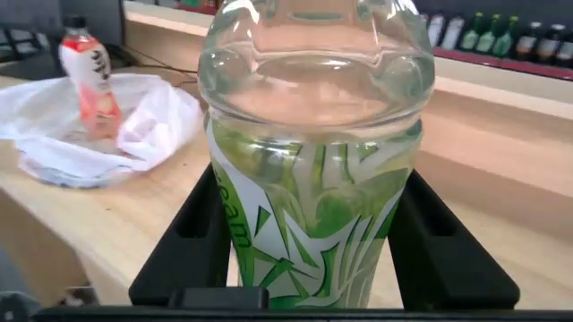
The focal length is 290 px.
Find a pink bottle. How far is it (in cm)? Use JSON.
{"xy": [89, 86], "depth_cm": 49.4}
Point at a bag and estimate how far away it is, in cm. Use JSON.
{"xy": [166, 118], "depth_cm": 50.9}
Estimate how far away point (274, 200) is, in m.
0.08
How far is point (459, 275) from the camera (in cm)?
6.8
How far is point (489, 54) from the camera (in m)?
1.50
